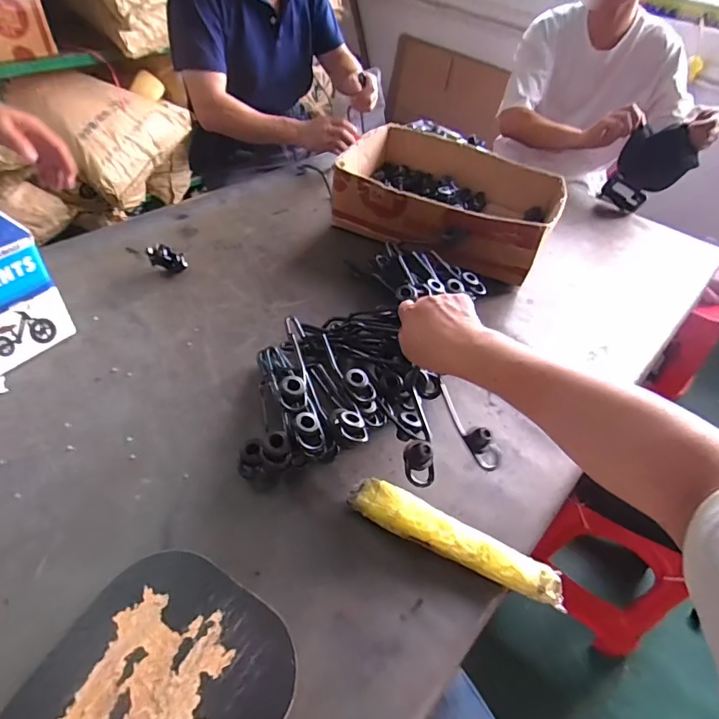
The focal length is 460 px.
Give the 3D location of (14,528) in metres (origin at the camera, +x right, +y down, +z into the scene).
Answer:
(-0.382, 0.187, 0.505)

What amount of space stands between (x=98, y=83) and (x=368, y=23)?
1375 mm

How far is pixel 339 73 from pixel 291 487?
113.5 cm

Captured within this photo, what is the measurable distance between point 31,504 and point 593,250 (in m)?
1.093

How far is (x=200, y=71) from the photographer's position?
3.406 ft

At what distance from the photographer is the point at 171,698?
1.328 ft

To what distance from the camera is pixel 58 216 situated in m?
1.627

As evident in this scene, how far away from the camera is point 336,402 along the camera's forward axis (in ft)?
1.972

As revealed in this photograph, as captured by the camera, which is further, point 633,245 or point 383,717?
point 633,245

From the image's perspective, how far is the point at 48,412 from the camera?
0.600 meters

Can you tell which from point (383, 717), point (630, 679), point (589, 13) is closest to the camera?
point (383, 717)

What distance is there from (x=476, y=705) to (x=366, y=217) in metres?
0.787

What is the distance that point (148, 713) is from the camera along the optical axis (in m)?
0.396

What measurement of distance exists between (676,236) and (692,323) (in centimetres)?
45.5

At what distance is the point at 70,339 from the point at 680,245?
126.1cm

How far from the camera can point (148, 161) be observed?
1718 millimetres

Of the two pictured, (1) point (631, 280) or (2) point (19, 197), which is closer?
(1) point (631, 280)

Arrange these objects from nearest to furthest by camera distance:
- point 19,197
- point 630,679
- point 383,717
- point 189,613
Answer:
point 383,717, point 189,613, point 630,679, point 19,197

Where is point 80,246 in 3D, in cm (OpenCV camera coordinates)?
(-51.3, -20.8, 83.8)

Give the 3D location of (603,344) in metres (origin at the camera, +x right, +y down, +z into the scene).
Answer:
(0.425, -0.027, 0.794)

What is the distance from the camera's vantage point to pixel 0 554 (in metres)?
0.482

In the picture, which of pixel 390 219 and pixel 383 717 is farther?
pixel 390 219

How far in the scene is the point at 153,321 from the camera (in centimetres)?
73.1
